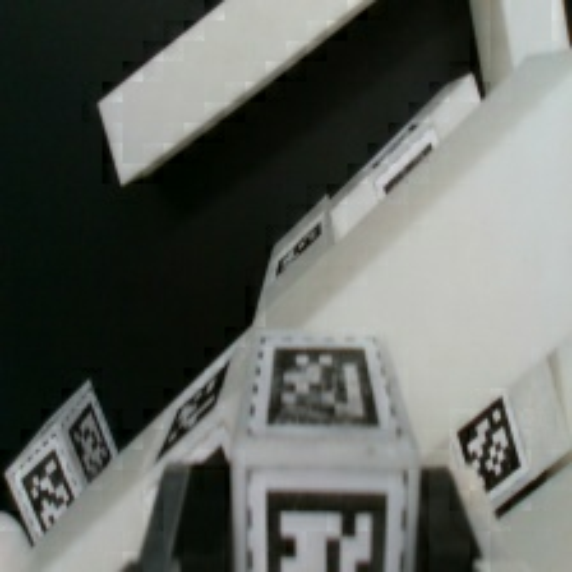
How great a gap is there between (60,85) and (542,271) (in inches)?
7.87

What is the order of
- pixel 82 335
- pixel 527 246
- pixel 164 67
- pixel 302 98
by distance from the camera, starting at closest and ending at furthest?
pixel 527 246, pixel 164 67, pixel 302 98, pixel 82 335

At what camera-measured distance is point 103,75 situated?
189 millimetres

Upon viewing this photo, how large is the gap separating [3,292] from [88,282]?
0.147 feet

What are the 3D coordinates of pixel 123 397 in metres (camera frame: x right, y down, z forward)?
(-0.087, 0.034, 0.211)

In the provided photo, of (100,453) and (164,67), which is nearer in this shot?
(164,67)

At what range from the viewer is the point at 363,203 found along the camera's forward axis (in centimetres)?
16.4

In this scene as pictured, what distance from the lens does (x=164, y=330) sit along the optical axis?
0.205 metres

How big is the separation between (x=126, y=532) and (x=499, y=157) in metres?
0.112

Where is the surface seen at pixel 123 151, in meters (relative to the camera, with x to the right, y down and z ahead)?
(-0.068, -0.030, 0.164)

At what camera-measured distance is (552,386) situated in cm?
17.9

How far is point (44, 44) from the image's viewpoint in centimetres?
18.9

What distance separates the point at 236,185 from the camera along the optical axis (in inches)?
7.62

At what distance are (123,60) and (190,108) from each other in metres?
0.051

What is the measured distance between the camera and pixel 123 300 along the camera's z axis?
20.4cm

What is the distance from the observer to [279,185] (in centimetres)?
19.3

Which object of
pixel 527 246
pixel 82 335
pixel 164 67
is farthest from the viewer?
pixel 82 335

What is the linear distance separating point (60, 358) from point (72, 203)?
4.8cm

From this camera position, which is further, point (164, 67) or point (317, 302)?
point (164, 67)

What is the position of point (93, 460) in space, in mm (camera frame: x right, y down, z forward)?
(-95, 49, 196)

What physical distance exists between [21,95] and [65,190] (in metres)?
0.031

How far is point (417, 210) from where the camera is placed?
4.00 inches

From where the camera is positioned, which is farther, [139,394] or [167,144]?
[139,394]
